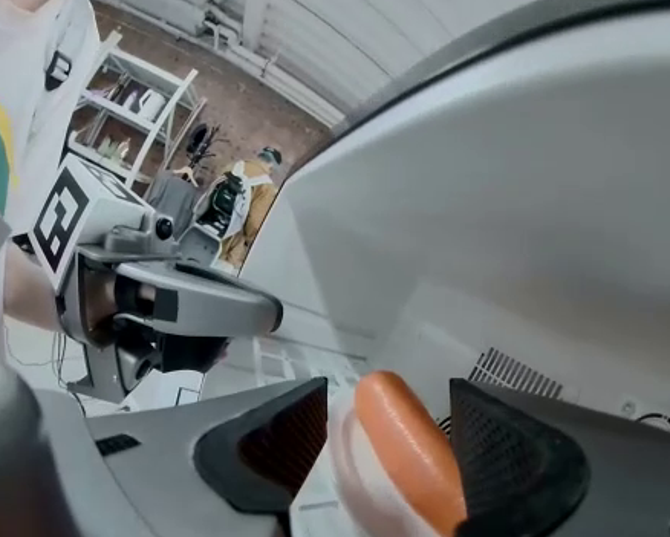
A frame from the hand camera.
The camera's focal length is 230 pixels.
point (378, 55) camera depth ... 1620mm.
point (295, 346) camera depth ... 258mm.
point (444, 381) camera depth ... 206mm.
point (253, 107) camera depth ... 2352mm.
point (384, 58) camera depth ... 1618mm.
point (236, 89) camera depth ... 2201mm.
